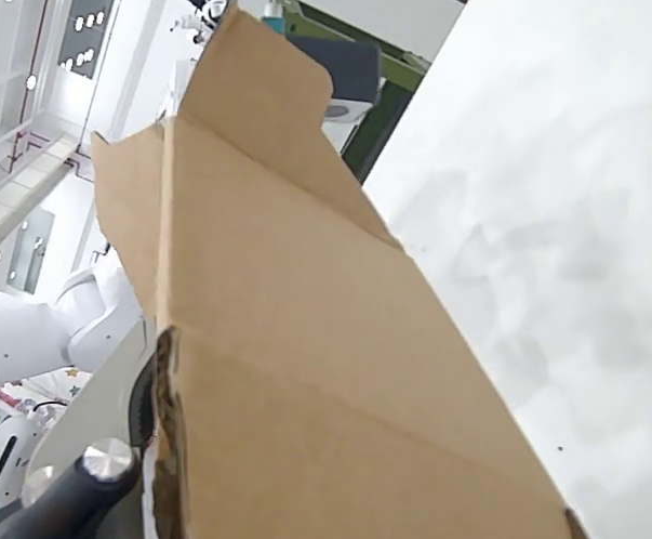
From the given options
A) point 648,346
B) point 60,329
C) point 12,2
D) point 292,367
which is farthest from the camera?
point 12,2

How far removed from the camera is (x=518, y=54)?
46.0 centimetres

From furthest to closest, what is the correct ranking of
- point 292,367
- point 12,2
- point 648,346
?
point 12,2
point 648,346
point 292,367

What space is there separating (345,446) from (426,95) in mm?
571

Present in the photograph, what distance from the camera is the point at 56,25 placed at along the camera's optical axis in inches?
231.14

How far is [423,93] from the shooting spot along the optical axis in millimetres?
600

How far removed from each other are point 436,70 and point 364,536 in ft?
1.946

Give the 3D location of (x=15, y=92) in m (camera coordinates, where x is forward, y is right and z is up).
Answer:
(5.962, -3.931, 2.358)

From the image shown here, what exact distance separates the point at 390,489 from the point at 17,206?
6.729 m

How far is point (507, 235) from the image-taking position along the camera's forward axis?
392mm

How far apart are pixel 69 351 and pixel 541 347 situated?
0.469m

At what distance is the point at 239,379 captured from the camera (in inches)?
2.66

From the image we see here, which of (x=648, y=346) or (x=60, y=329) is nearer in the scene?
(x=648, y=346)

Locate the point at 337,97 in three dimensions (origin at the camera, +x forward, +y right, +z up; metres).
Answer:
(0.269, 0.004, 0.086)

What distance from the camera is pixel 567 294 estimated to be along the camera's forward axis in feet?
1.068

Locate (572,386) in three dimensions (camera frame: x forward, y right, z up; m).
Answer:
(0.296, 0.126, -0.060)

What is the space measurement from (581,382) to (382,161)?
1.302 feet

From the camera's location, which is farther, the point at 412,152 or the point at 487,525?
the point at 412,152

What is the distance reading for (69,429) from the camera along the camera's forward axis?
87 mm

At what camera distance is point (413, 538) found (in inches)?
2.68

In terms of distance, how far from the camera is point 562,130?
37.9 centimetres

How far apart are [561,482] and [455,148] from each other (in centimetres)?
30.6
